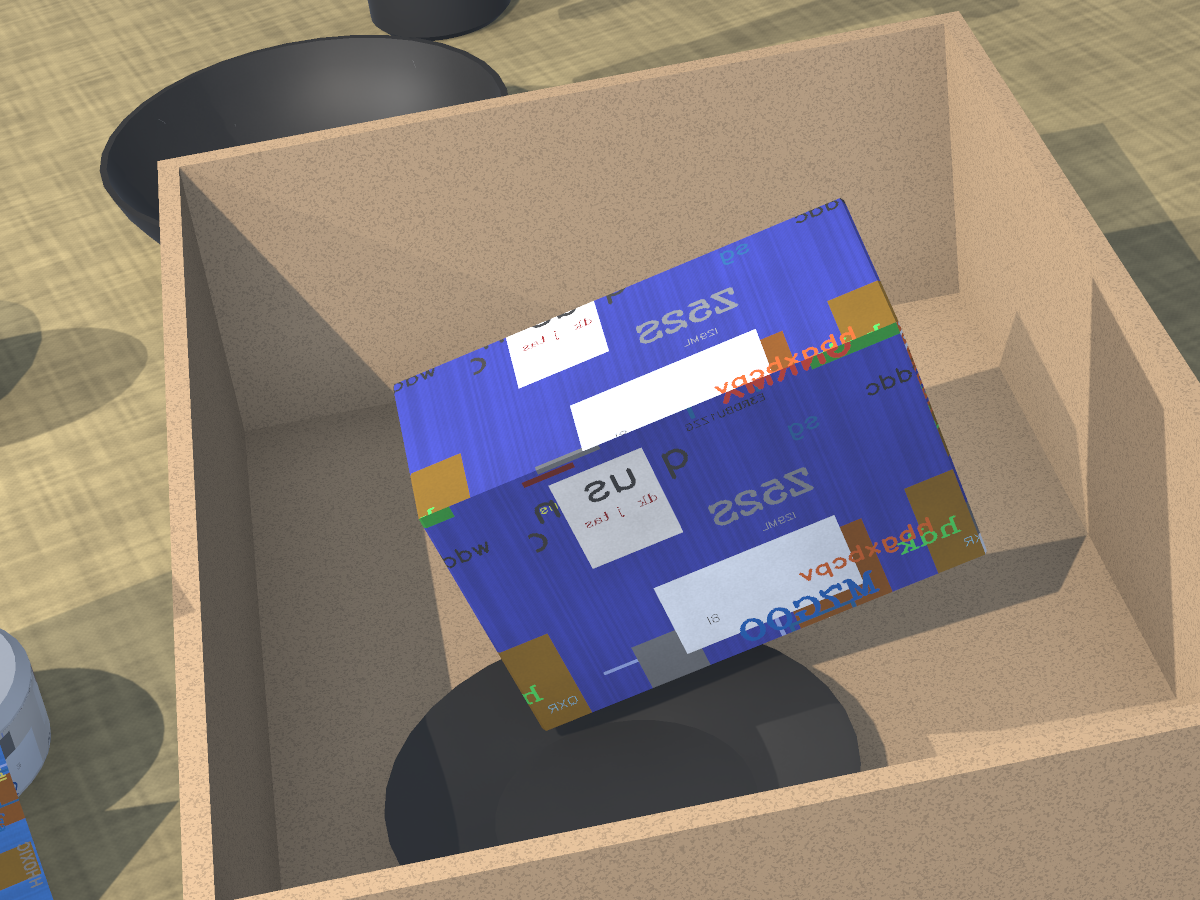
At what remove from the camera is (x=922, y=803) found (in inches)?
25.15

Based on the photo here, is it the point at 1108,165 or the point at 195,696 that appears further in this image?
the point at 1108,165

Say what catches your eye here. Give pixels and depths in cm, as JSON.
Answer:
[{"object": "box", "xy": [686, 467], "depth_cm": 76.8}]

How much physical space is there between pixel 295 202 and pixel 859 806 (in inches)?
16.16

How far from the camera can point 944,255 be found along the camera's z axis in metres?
1.019

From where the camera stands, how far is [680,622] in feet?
2.650

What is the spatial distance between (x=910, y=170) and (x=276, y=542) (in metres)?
0.278

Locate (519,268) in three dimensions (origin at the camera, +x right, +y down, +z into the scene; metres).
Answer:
(-0.031, -0.069, 0.992)

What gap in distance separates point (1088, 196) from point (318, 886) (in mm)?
566

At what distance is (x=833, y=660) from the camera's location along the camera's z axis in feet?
2.812

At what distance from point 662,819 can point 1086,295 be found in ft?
0.918

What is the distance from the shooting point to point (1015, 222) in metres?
0.912

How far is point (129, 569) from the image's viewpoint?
95.4 centimetres

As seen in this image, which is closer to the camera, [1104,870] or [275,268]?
[1104,870]

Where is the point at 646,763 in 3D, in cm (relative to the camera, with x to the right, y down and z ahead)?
(1.5, 9.8, 82.2)

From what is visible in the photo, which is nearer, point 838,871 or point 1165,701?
point 838,871

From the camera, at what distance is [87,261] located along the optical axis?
1.145 meters

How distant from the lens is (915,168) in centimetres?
99.5
